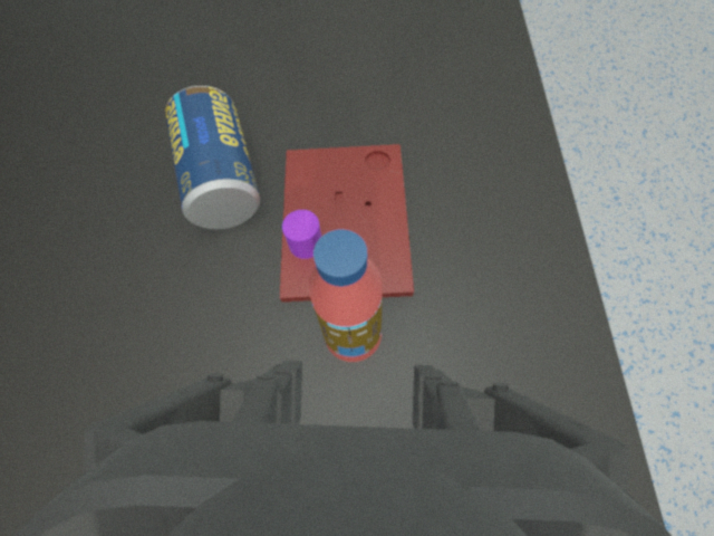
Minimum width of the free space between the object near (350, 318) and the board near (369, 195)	8 millimeters
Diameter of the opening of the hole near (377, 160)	25 millimeters
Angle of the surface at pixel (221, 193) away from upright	1°
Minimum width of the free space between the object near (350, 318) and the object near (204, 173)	116 millimeters
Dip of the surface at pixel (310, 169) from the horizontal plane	0°
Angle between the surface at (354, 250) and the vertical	90°
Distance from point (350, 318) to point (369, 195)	177 millimeters
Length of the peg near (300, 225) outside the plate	31 millimeters
